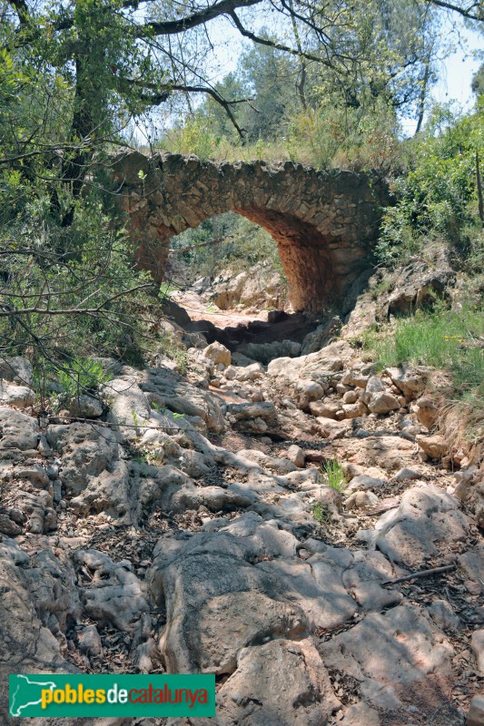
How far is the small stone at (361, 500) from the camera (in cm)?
402.0
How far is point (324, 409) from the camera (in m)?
6.617
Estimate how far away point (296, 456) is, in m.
4.969
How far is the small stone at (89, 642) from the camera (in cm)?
237.7
